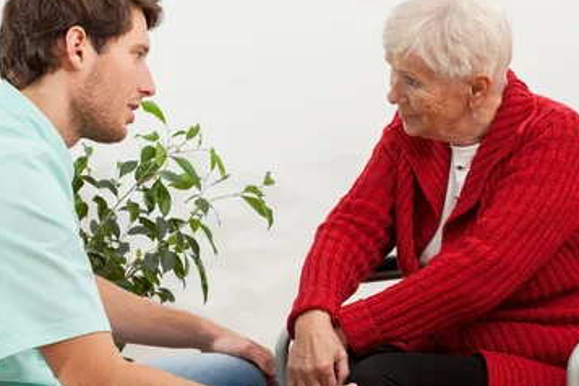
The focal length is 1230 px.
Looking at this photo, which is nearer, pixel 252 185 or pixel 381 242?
pixel 381 242

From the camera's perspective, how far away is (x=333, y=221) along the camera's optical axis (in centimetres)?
221

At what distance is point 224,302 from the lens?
284 centimetres

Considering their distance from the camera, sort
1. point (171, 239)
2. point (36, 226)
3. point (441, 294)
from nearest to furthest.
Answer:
point (36, 226)
point (441, 294)
point (171, 239)

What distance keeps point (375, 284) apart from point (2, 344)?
60.7 inches

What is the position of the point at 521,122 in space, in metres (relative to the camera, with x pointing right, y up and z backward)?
(0.39, 0.12, -2.03)

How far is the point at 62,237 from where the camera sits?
59.4 inches

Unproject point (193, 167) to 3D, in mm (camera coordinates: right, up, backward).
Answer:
(-209, 55, -2704)

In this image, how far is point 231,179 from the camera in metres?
2.81

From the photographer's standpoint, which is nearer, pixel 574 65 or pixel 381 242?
pixel 381 242

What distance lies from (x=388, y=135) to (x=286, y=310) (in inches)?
30.4

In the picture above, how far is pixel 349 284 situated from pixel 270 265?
2.38 ft

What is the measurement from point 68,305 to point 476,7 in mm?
883

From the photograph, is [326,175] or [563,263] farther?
[326,175]

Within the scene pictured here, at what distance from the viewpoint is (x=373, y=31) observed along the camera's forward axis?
2857 mm

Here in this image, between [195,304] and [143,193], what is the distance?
35 centimetres

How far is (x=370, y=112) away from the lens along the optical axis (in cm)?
287

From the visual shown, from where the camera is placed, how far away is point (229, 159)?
9.24 ft

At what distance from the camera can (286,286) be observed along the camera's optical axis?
286 centimetres

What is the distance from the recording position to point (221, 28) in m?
2.81

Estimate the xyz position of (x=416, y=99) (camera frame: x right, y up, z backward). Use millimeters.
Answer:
(210, 155, -2042)

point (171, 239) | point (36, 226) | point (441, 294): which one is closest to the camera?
point (36, 226)

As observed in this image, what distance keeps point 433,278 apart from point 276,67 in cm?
102
